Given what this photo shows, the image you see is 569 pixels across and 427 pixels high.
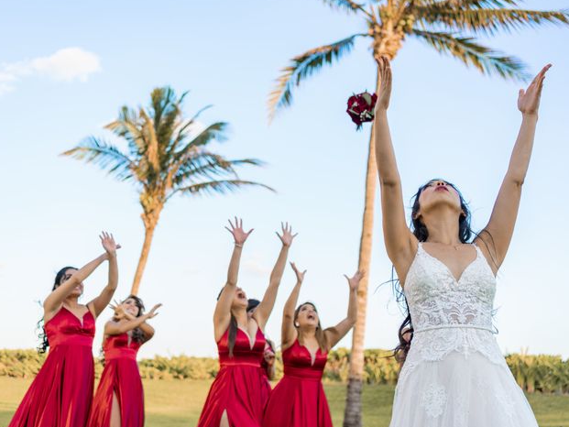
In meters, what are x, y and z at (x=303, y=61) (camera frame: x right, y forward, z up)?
(0.44, 16.76, 3.45)

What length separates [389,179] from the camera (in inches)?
126

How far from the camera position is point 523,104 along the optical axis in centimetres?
356

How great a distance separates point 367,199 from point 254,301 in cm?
666

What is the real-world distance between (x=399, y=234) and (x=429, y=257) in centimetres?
17

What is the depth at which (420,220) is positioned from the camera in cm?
358

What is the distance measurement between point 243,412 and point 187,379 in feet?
57.7

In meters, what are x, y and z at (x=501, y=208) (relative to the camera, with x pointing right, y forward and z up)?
(1.01, 3.42, 0.02)

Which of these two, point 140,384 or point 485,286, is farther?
point 140,384

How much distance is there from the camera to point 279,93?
16.8 metres

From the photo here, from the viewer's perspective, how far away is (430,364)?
3.02m

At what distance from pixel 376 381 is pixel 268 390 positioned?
1430cm

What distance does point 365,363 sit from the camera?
22511 millimetres

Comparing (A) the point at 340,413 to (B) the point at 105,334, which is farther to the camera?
(A) the point at 340,413

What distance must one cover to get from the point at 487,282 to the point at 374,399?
18.2 m

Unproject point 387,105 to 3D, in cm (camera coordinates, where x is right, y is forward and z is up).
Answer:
(46, 329, 48)

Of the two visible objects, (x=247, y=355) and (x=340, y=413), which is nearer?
(x=247, y=355)

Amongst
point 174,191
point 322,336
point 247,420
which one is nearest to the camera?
point 247,420

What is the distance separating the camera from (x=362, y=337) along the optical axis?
1425 centimetres

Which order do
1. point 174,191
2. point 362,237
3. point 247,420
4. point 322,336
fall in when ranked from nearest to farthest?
point 247,420 < point 322,336 < point 362,237 < point 174,191

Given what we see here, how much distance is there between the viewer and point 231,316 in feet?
25.4

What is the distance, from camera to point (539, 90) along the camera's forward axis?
354 cm

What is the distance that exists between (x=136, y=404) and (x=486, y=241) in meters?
6.45
